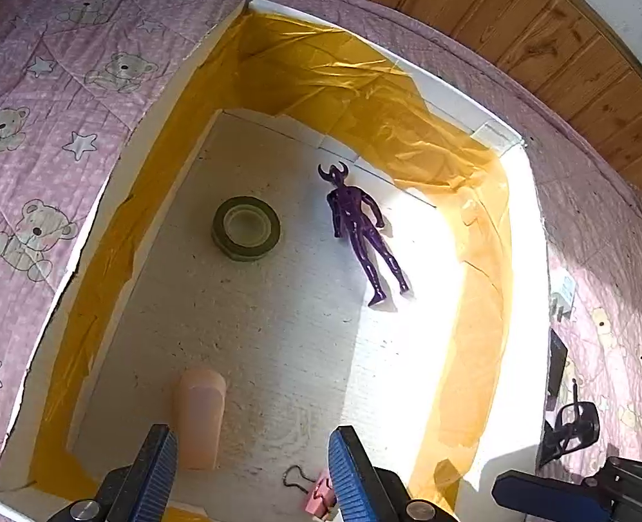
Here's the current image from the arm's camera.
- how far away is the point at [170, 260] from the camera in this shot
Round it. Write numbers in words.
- twenty-six centimetres
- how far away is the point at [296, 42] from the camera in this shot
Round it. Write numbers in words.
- twenty-five centimetres
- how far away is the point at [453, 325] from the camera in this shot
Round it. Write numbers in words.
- twenty-eight centimetres
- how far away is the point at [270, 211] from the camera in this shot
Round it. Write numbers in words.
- twenty-nine centimetres
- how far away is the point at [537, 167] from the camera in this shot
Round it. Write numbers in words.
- fifty-one centimetres
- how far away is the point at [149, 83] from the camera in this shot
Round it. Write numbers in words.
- thirty-two centimetres
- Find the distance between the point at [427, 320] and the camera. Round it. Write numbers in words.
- thirty-two centimetres
